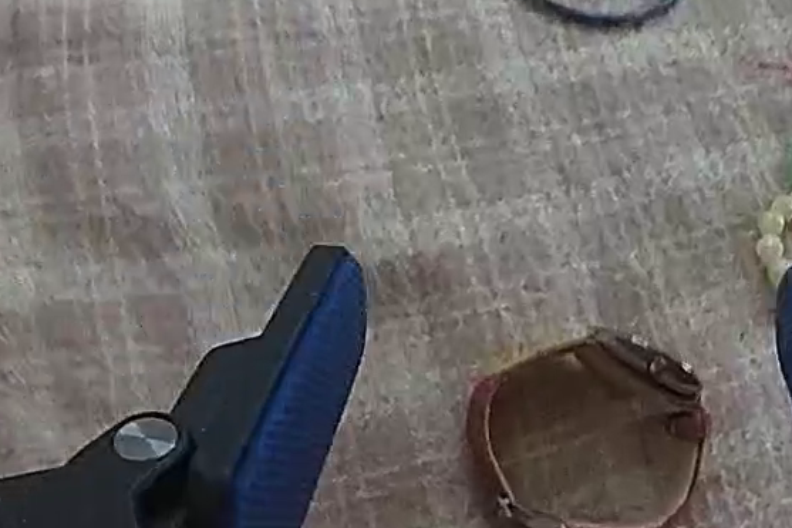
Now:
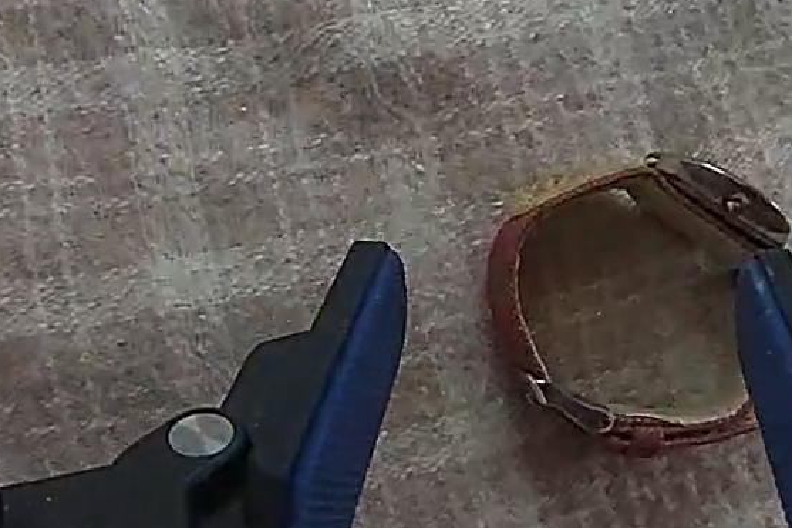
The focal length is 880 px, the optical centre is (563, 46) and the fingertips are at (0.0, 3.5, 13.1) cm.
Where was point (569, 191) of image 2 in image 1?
[530, 356]
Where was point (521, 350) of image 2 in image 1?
[492, 477]
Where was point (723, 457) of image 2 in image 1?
out of view
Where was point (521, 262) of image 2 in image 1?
[492, 411]
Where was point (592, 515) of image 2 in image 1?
out of view
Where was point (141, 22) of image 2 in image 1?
[194, 229]
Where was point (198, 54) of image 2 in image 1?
[239, 255]
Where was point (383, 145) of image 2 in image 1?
[384, 324]
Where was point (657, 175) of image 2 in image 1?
[596, 345]
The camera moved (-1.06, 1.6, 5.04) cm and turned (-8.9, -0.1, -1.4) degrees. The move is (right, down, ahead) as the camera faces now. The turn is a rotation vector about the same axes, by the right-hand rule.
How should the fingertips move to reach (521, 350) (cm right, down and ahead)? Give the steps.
In image 1: (492, 477)
Lens distortion: too large to triangulate
Depth ≈ 15.1 cm
Right of the camera ≈ -0.8 cm
Down from the camera ≈ 5.5 cm
From the fingertips = (right, down, depth) − fingertips = (-0.8, 5.5, 15.1) − (0.0, 3.5, 13.1) = (-0.8, 2.0, 2.0) cm
Between the fingers? no
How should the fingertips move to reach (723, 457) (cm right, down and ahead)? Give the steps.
In image 1: out of view, so can't triangulate
Depth ≈ 16.5 cm
Right of the camera ≈ 3.3 cm
Down from the camera ≈ 8.5 cm
From the fingertips = (right, down, depth) − fingertips = (3.3, 8.5, 16.5) − (0.0, 3.5, 13.1) = (3.3, 5.0, 3.4) cm
Between the fingers? no
